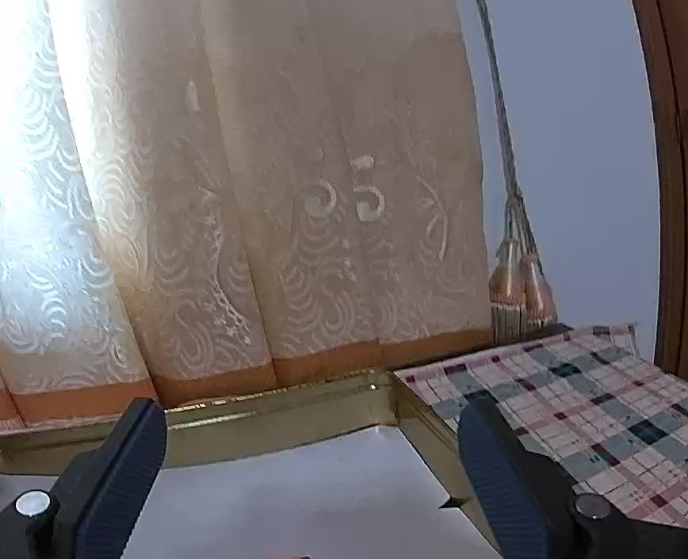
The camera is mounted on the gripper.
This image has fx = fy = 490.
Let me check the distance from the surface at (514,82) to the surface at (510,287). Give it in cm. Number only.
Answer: 21.5
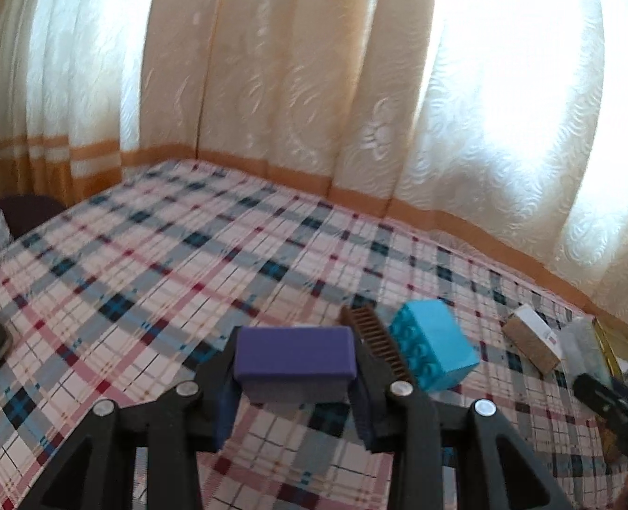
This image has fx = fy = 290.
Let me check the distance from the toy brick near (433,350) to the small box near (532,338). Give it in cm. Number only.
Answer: 15.8
